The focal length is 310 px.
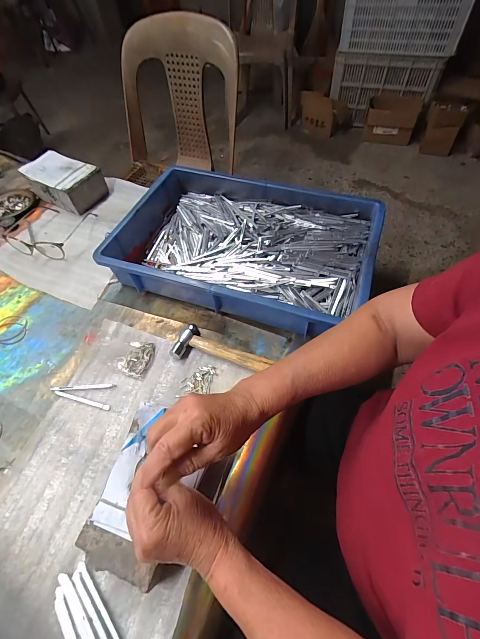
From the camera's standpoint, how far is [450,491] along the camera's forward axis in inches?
7.91

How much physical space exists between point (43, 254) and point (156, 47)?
612mm

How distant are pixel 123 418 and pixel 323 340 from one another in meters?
0.285

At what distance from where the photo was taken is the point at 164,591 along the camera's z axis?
0.318 meters

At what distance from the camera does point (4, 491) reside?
374mm

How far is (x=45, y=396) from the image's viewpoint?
451 millimetres

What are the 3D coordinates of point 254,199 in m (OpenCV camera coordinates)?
(0.028, -0.238, 0.616)

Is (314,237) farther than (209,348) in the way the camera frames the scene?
Yes

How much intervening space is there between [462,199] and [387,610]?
1537mm

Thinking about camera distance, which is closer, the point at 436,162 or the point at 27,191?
the point at 27,191

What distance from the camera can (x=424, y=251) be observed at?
1219mm

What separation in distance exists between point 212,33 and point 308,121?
1.099m

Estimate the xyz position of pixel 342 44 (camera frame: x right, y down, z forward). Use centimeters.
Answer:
(44.6, -120.5, 136.2)

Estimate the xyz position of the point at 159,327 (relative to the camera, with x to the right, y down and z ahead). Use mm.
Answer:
(-131, 14, 511)

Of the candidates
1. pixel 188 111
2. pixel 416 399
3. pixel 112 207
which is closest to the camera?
pixel 416 399

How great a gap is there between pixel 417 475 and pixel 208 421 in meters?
0.164

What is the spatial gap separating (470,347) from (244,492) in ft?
0.981

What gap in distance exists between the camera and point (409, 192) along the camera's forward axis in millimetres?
1364

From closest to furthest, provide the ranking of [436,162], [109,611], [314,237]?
[109,611], [314,237], [436,162]

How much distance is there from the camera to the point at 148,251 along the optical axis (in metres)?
0.595

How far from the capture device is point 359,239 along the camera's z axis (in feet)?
1.741

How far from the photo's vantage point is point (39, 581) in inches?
12.90
